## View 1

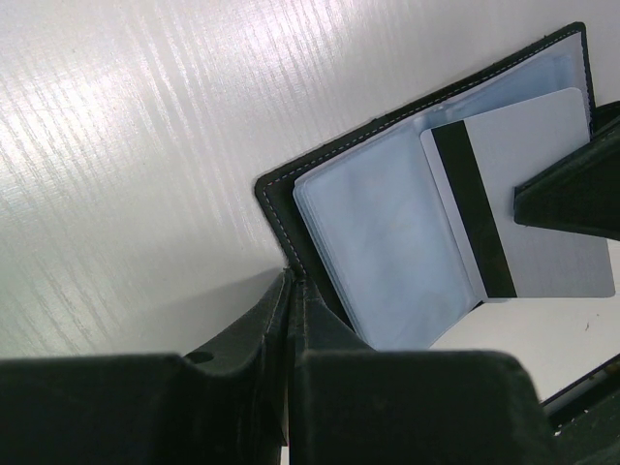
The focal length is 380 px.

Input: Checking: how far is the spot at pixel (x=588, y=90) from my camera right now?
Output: It's about 17.0 centimetres away.
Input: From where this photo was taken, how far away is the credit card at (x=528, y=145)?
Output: That's 13.4 centimetres.
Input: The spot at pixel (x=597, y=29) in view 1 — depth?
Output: Its depth is about 16.7 centimetres.
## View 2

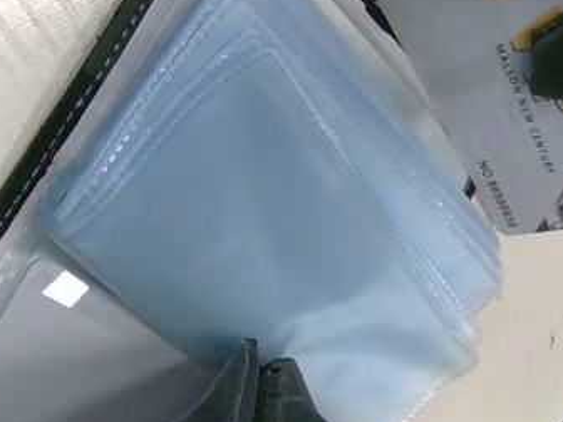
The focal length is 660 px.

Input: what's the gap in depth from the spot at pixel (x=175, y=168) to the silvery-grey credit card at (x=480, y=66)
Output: 3.4 centimetres behind.
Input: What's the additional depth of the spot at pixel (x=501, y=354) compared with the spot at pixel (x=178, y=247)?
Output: Approximately 7.6 centimetres.
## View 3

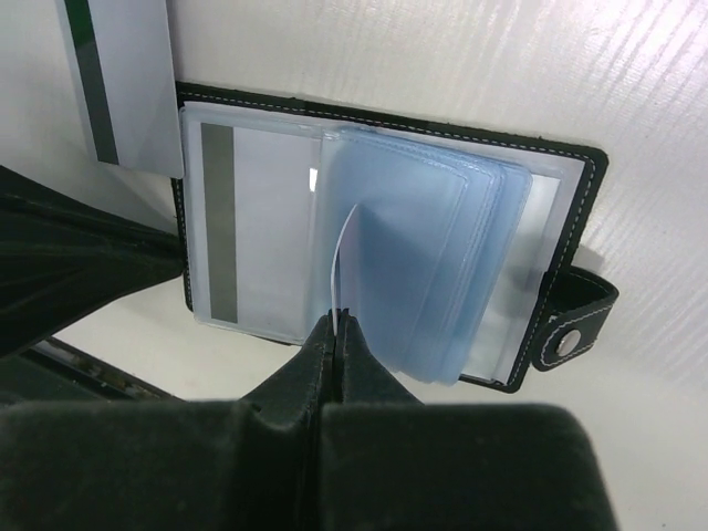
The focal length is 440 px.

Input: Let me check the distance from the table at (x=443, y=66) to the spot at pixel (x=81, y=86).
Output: About 14.3 centimetres apart.
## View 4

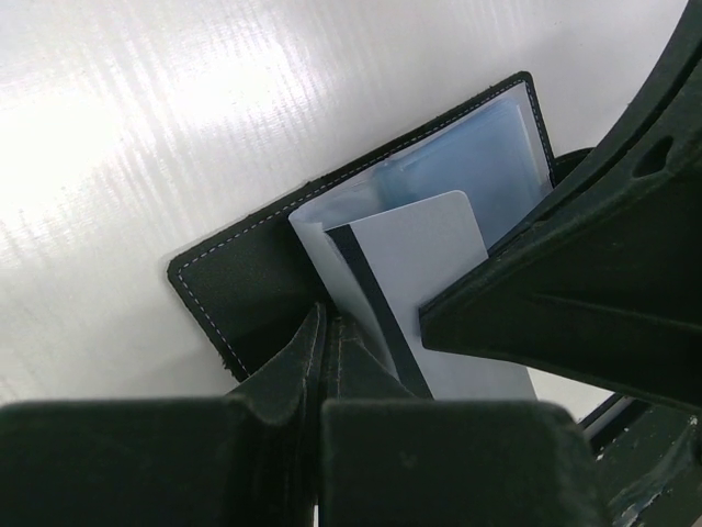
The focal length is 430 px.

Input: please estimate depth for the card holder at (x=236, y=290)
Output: Estimated at 13.9 centimetres.
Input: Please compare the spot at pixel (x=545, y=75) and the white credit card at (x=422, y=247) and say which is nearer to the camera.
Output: Pretty sure it's the white credit card at (x=422, y=247).
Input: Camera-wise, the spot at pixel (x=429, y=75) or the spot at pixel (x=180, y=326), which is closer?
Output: Pretty sure it's the spot at pixel (x=180, y=326).
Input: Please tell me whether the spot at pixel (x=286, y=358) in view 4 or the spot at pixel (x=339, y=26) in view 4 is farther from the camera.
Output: The spot at pixel (x=339, y=26) in view 4, it's more distant.
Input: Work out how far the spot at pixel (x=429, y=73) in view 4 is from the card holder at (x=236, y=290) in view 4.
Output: Close to 10.5 centimetres.
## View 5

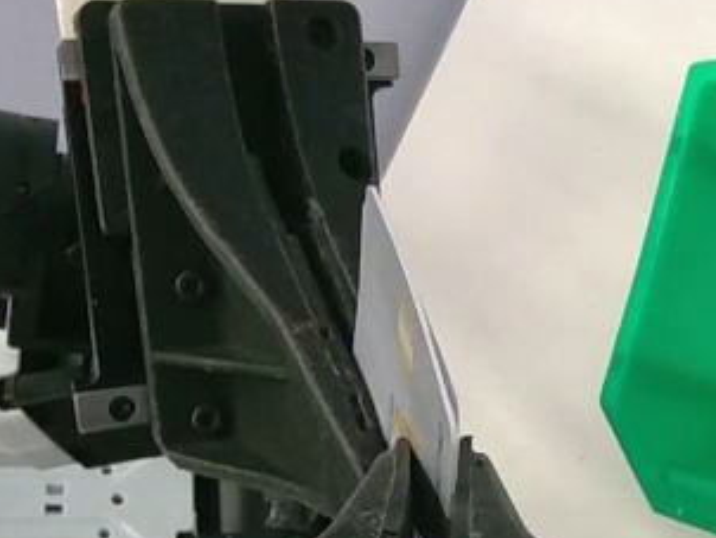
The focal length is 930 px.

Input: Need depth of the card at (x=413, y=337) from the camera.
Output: About 15.1 centimetres.
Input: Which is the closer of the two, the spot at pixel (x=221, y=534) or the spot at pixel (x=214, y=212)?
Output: The spot at pixel (x=214, y=212), by the look of it.
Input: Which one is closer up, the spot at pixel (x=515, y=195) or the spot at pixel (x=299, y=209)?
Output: The nearer one is the spot at pixel (x=299, y=209).
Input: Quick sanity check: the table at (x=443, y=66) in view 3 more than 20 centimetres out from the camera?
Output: nope
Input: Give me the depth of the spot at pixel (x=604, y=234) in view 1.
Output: Around 12.8 centimetres.
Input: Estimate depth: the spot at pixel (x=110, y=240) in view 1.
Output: 12.7 centimetres from the camera.
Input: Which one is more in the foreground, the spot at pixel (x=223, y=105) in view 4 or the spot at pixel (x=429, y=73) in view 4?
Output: The spot at pixel (x=223, y=105) in view 4 is nearer.
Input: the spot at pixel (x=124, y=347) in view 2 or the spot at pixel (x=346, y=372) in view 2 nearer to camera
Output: I'd say the spot at pixel (x=124, y=347) in view 2.
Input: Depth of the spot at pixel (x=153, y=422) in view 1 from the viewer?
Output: I'd say 3.0 centimetres.
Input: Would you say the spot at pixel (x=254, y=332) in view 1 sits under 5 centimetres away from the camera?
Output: nope
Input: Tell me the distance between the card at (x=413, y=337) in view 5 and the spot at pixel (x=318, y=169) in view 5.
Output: It comes to 5.7 centimetres.
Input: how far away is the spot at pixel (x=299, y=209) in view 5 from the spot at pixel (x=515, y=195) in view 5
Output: approx 39.3 centimetres
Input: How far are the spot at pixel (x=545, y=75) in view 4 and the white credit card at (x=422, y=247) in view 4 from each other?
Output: Best guess: 11.1 centimetres.
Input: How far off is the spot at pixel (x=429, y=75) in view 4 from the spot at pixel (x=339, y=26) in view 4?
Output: About 3.8 centimetres apart.
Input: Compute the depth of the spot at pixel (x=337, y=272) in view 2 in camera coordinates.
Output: Somewhere near 14.4 centimetres.
